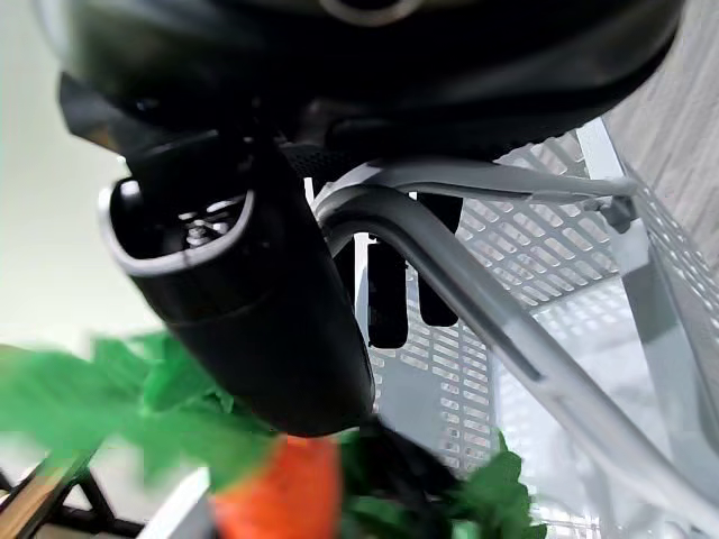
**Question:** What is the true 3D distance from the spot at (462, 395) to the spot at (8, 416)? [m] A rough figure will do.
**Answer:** 0.32m

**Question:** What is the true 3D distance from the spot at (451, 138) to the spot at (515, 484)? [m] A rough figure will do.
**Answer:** 0.17m

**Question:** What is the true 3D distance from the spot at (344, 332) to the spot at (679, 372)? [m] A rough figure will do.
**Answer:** 0.15m

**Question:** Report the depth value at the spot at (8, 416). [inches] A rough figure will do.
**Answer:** 4in

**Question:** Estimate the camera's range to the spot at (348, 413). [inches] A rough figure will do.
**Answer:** 3in

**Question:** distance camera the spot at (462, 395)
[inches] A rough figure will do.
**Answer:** 13in

